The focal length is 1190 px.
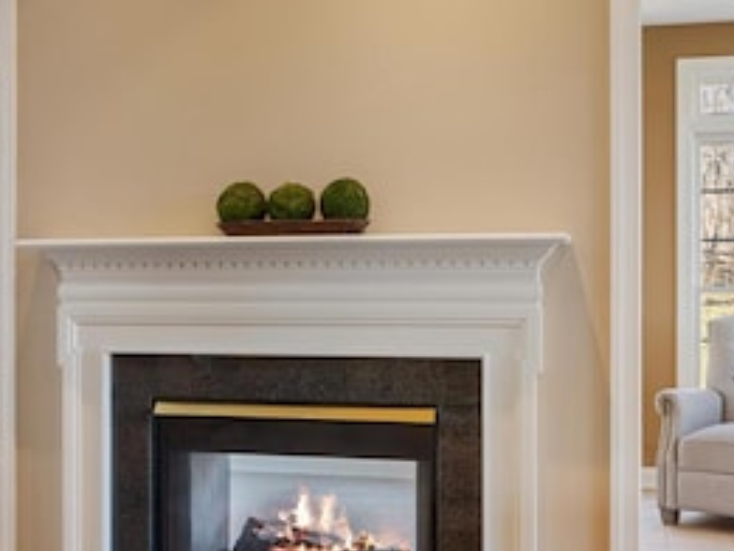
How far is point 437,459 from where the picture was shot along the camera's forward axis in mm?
3480

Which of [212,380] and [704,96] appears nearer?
[212,380]

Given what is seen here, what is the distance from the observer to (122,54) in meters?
3.72

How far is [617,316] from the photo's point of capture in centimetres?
340

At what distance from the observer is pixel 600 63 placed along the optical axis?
134 inches

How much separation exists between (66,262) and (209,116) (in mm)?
634

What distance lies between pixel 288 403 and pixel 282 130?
0.83 m

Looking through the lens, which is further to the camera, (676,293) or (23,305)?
(676,293)

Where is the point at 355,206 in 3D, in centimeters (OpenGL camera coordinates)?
(-3, 20, -341)

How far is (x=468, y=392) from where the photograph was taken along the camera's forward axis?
345cm

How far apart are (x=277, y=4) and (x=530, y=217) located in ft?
3.32

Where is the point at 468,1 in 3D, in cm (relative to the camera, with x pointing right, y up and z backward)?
(29, 80, -349)

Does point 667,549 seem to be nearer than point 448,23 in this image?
No

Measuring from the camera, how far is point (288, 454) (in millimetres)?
3609

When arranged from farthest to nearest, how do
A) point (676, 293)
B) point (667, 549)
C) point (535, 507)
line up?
1. point (676, 293)
2. point (667, 549)
3. point (535, 507)

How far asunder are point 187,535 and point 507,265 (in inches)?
51.8

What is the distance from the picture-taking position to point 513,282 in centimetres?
336

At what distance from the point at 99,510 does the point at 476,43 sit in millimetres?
1825

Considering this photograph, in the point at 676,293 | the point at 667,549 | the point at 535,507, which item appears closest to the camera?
the point at 535,507

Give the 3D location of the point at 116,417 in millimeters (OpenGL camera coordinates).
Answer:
(-785, -445, -3673)

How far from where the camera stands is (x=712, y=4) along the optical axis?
21.2 feet

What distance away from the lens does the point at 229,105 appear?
365 cm

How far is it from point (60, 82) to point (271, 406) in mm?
1242
